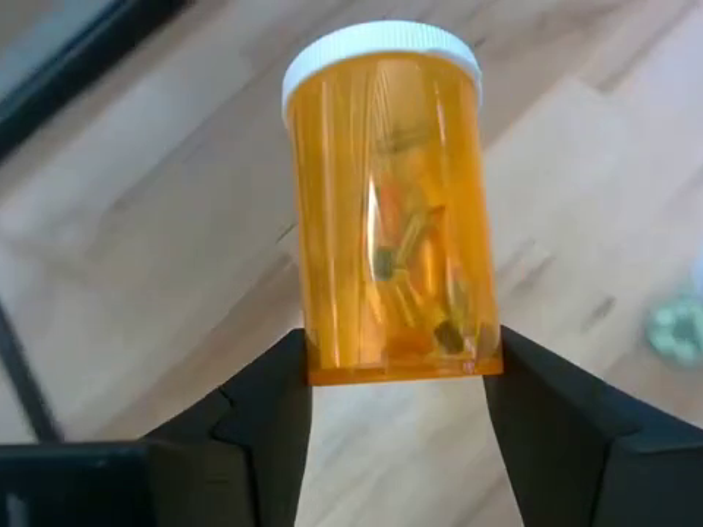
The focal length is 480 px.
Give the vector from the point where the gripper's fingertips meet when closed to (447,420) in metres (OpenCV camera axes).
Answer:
(0.026, 0.039, 0.067)

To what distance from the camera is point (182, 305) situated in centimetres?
22.6

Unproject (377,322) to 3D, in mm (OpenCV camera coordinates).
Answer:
(5, 11, 87)

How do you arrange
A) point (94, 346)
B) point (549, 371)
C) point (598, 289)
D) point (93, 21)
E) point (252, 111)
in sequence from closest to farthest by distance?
1. point (549, 371)
2. point (598, 289)
3. point (94, 346)
4. point (252, 111)
5. point (93, 21)

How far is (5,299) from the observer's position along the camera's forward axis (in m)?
0.258

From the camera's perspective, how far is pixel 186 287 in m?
0.229

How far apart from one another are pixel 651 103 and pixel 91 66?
32.2 centimetres

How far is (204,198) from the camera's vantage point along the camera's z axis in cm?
24.5

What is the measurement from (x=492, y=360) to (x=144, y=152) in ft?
0.803

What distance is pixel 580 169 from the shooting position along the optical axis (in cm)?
19.8

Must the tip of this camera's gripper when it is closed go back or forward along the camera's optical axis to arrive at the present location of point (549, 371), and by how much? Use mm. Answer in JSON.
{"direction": "back", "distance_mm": 29}

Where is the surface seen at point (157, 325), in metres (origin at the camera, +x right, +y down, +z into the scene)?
(-0.093, 0.030, 0.226)

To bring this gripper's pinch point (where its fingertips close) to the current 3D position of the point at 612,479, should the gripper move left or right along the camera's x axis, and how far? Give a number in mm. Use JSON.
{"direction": "right", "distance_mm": 23}

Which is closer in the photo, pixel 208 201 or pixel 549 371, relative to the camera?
pixel 549 371

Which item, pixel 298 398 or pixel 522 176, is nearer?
pixel 298 398

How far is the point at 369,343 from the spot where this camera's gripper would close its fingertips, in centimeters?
2.4

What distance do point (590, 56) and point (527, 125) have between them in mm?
45

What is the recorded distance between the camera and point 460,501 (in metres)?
0.166

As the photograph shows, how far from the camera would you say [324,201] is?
9.6 cm

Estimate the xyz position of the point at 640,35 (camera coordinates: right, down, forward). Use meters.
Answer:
(0.131, -0.103, 0.213)

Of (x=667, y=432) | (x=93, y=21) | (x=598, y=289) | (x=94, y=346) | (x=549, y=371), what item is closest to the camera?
(x=667, y=432)

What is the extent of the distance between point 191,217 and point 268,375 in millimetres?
182

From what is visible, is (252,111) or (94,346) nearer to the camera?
(94,346)

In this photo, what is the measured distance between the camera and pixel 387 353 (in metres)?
0.086

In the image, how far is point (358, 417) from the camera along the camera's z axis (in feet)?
0.609

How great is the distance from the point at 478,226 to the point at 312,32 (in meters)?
0.216
